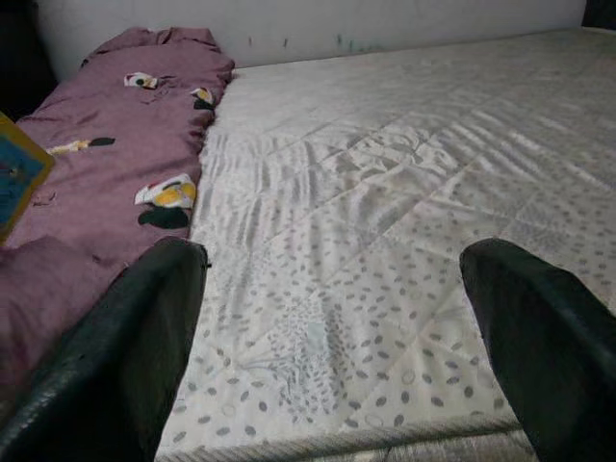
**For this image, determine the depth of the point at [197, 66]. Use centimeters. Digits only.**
113.6

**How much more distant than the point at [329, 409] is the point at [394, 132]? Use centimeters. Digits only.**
42.2

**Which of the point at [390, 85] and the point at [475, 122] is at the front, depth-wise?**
point at [475, 122]

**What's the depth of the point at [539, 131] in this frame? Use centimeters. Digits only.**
61.4

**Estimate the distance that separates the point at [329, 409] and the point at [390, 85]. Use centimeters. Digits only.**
85.5

